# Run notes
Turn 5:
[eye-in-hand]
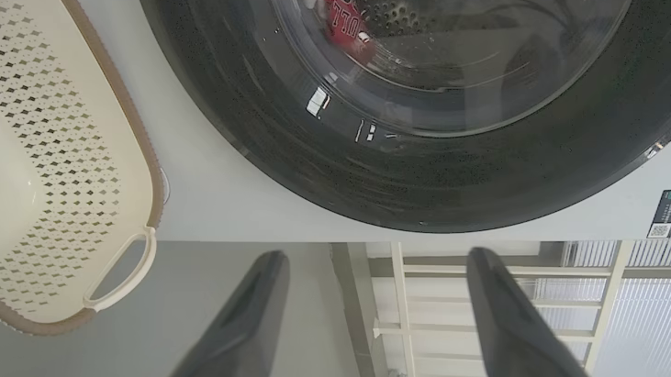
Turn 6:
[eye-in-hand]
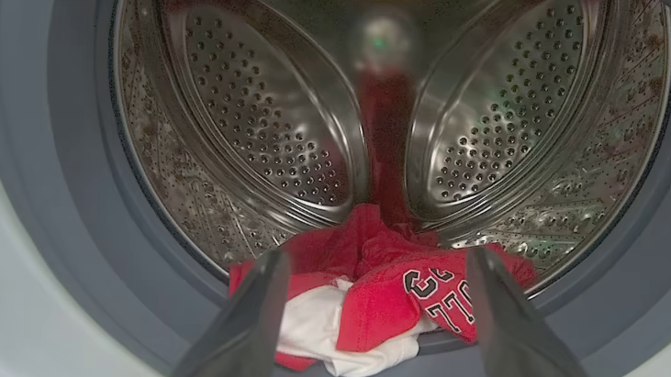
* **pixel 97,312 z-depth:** 218 mm.
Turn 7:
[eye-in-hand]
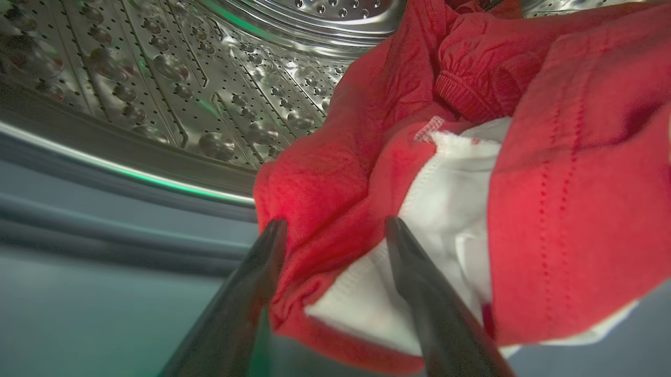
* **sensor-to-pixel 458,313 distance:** 63 mm.
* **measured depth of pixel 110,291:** 83 mm.
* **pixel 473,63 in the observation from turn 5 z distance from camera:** 411 mm.
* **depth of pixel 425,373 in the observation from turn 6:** 258 mm.
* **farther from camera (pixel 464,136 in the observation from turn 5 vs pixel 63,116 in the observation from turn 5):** Pixel 63,116 in the observation from turn 5.
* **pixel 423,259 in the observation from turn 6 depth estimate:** 285 mm.
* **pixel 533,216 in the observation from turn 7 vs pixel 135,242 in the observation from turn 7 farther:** Pixel 135,242 in the observation from turn 7.
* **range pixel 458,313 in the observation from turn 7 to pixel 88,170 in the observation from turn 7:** 136 mm.
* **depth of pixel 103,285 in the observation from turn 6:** 213 mm.
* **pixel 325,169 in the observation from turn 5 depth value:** 420 mm.
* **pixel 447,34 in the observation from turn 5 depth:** 424 mm.
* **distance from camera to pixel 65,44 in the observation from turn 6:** 170 mm.
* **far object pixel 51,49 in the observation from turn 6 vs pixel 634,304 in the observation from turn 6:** Pixel 634,304 in the observation from turn 6.
